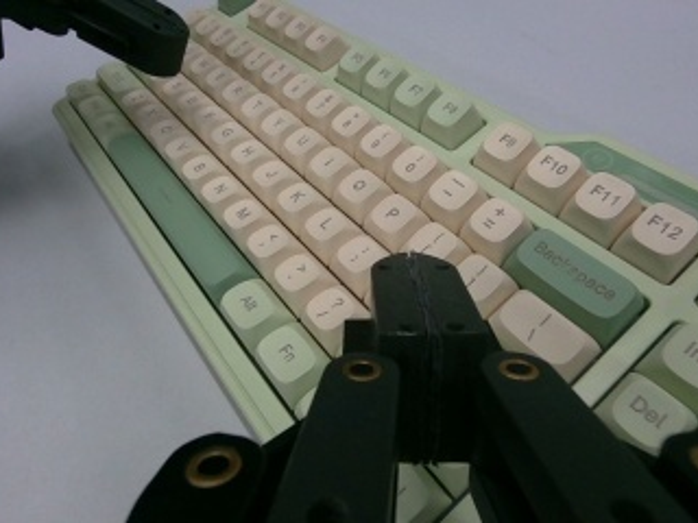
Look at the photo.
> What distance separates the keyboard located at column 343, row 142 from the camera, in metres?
The depth is 0.188 metres.
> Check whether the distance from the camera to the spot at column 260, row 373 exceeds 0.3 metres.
No
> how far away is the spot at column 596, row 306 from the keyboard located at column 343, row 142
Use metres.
Around 0.111 metres, point to point.
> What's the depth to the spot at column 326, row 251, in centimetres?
About 15.9 centimetres.
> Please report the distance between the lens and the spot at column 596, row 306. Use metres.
Roughly 0.123 metres from the viewpoint.
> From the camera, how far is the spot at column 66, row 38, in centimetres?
The camera is 37.8 centimetres from the spot at column 66, row 38.
